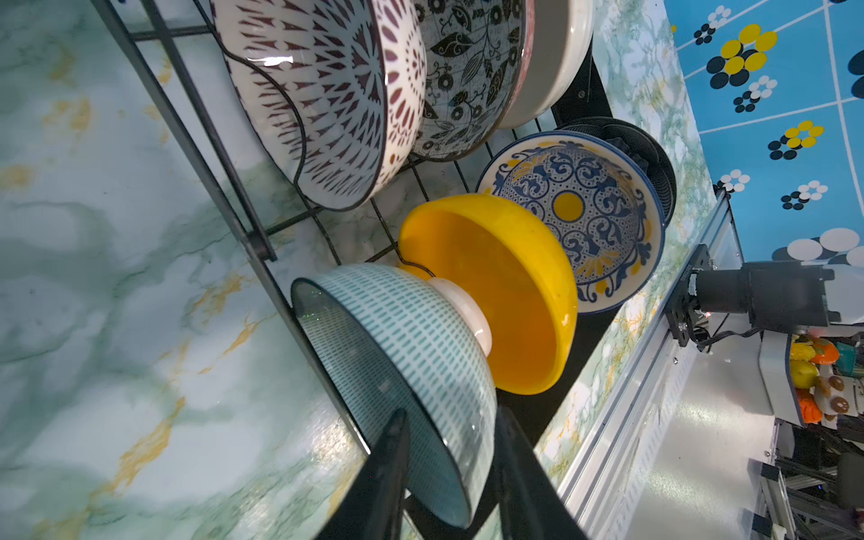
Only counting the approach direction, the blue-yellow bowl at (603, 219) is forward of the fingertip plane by 15 centimetres.
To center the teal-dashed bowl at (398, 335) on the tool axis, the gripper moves 2 centimetres left and 2 centimetres up.
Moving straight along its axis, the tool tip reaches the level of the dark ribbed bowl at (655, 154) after 15 centimetres.
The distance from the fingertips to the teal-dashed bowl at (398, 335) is 3 centimetres.
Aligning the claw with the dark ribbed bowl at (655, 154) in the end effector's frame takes 14 centimetres right and 5 centimetres up.
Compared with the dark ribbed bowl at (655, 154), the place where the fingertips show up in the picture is lower.
